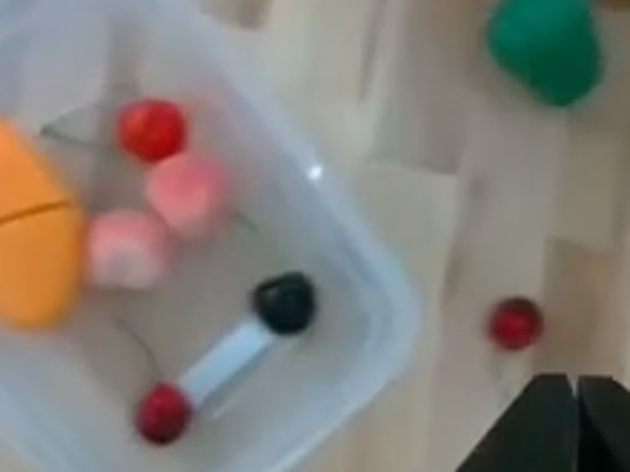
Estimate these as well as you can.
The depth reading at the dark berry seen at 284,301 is 0.364 m.
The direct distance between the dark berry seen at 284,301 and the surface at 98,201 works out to 0.082 m.
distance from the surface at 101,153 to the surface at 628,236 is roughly 0.226 m
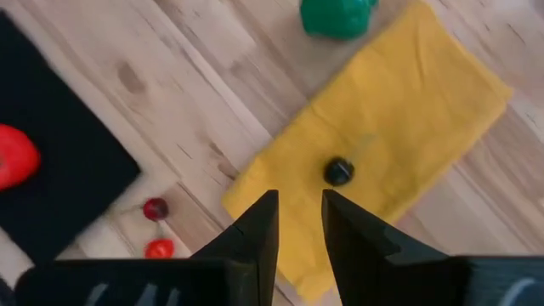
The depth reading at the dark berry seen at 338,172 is 0.219 m.
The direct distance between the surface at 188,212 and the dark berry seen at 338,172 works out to 0.146 m.
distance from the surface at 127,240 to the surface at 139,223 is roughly 0.022 m
